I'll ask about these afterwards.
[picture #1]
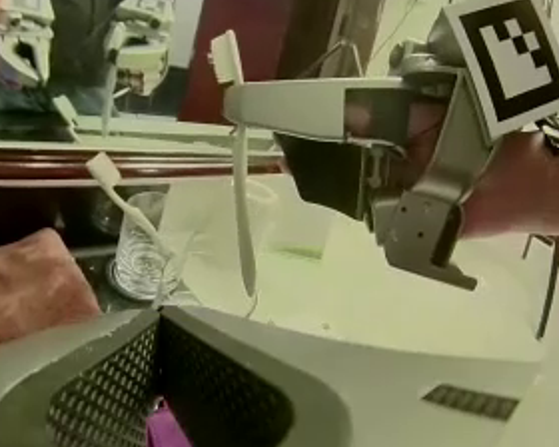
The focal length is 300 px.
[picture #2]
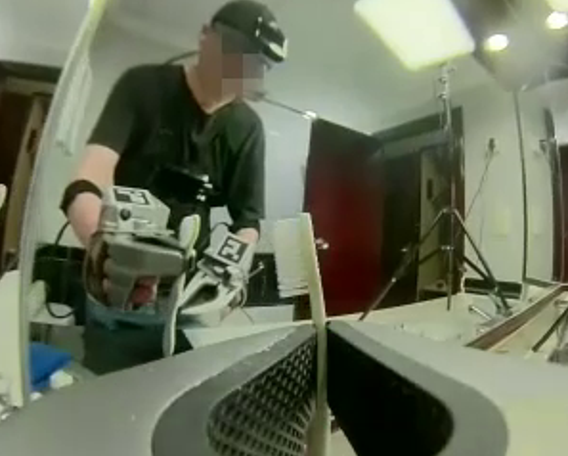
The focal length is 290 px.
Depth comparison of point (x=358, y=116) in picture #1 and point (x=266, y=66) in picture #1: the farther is point (x=266, y=66) in picture #1.
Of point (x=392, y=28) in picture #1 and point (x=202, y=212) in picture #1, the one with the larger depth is point (x=392, y=28) in picture #1.
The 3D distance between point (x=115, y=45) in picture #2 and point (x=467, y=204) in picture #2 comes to 222.9 centimeters.
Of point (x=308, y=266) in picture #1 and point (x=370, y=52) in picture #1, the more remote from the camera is point (x=370, y=52) in picture #1.
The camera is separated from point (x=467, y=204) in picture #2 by 150.2 centimeters.
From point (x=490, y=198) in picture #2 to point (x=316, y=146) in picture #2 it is 115.1 centimeters.
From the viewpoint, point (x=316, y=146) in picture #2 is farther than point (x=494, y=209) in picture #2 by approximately 53.3 centimeters.
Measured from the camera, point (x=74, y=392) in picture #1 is 5.8 centimeters away.
